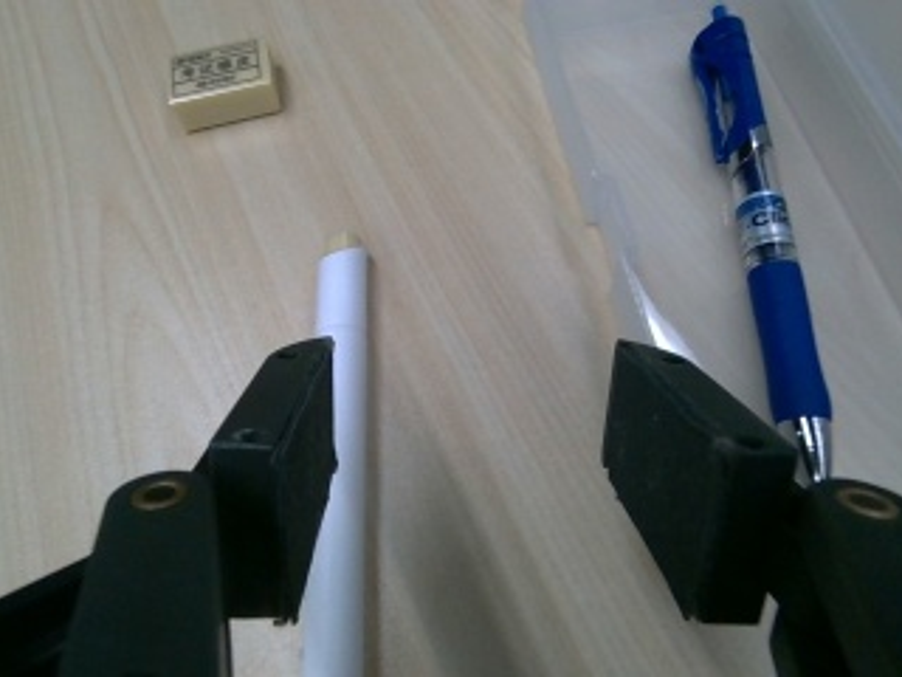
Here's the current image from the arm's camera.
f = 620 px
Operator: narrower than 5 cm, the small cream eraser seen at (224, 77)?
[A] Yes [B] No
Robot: [A] Yes
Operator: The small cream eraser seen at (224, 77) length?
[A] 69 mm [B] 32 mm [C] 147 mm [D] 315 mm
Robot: [B] 32 mm
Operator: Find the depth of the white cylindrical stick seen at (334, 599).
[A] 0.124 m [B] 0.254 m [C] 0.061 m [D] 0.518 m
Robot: [A] 0.124 m
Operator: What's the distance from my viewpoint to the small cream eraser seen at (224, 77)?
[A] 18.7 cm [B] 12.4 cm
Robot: [A] 18.7 cm
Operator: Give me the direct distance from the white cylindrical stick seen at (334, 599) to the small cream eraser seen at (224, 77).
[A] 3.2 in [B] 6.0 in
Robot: [B] 6.0 in
